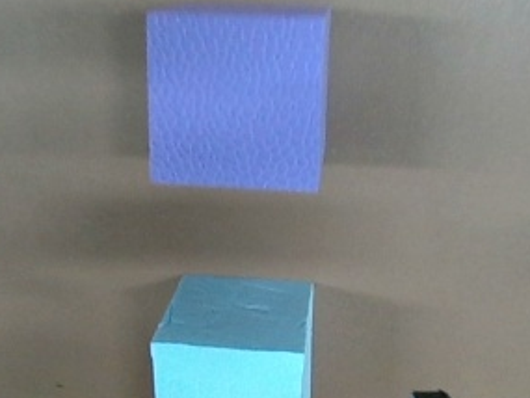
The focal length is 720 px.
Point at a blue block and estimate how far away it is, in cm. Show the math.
Pixel: (233, 337)
Endpoints: (155, 376), (309, 384)
Size in pixels = √((309 − 155)² + (384 − 376)²) = 154 px
Physical size ≈ 5.9 cm
Depth = focal length × physical size ÷ size in pixels = 720 × 5.9 ÷ 154 = 27.6 cm
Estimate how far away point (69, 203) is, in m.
0.325
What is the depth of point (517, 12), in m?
0.278
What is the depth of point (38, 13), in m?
0.305
